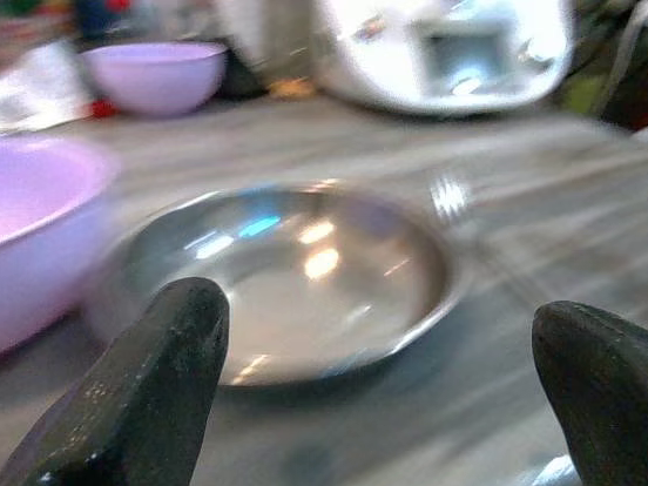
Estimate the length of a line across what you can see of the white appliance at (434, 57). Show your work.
Physical size: about 30.6 cm
Edges: (314, 57), (569, 57)
Apparent size = 569 - 314 = 255 px
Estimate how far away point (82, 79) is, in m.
0.535
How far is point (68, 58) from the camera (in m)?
0.529
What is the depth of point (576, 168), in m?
0.432
